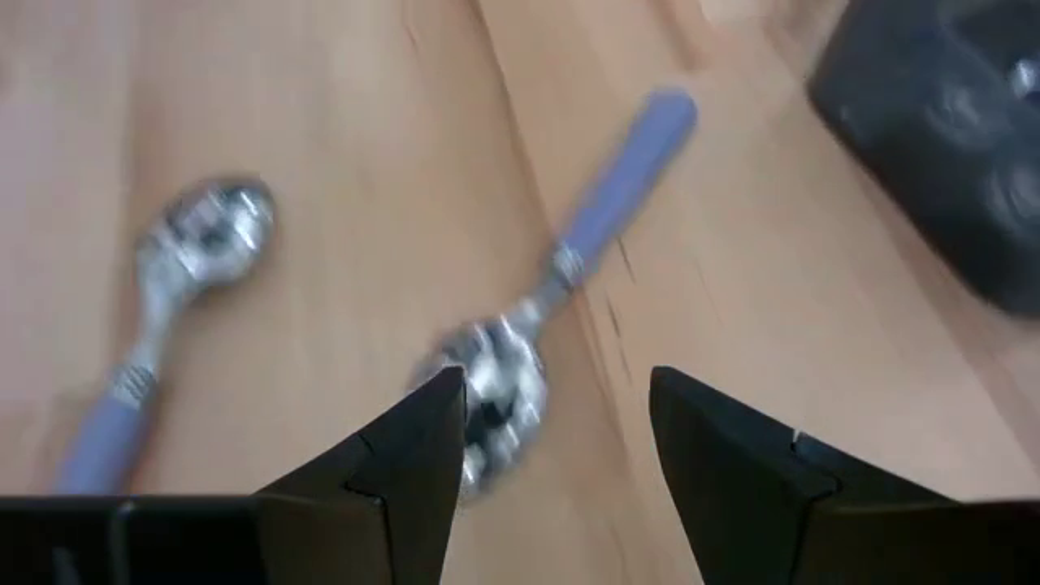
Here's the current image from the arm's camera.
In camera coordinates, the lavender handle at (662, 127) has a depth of 0.188m.
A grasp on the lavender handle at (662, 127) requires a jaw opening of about 0.016m.
